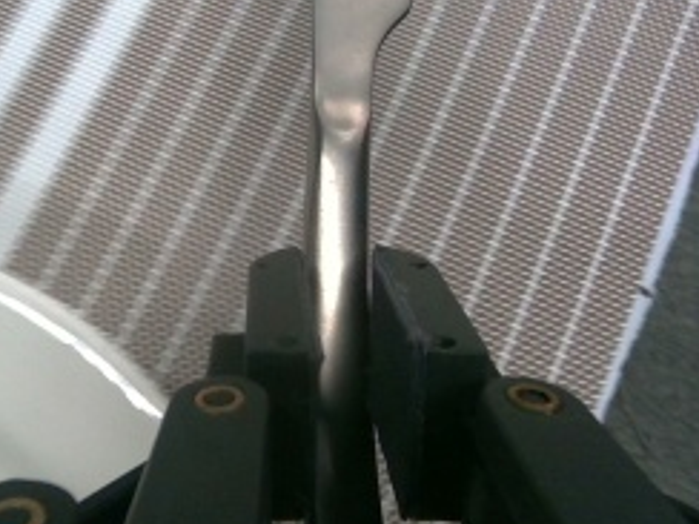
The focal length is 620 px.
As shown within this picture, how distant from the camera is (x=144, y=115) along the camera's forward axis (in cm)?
16.7

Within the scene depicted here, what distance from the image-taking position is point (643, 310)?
169 mm

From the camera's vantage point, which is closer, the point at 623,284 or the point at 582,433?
the point at 582,433

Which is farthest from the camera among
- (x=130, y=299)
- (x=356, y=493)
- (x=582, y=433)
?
(x=130, y=299)

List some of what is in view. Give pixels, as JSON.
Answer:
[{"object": "slim silver metal utensil handle", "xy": [350, 136]}]

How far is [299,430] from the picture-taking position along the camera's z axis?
0.08 m

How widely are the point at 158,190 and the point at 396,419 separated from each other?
0.11m

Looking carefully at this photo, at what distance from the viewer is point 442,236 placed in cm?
16.8

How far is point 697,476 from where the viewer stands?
0.85m

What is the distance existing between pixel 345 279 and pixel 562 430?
0.140 ft

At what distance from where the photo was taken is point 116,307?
15.6cm

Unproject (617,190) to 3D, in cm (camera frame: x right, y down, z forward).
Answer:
(7.1, -1.9, 17.5)

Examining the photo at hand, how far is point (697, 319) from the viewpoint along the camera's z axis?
88.4cm

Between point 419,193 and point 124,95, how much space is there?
0.281ft

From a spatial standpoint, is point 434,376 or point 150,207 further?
point 150,207

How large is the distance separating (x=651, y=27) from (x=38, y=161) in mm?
175

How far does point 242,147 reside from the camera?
6.59 inches

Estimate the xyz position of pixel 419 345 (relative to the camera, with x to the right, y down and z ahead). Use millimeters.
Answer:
(9, 10, 79)
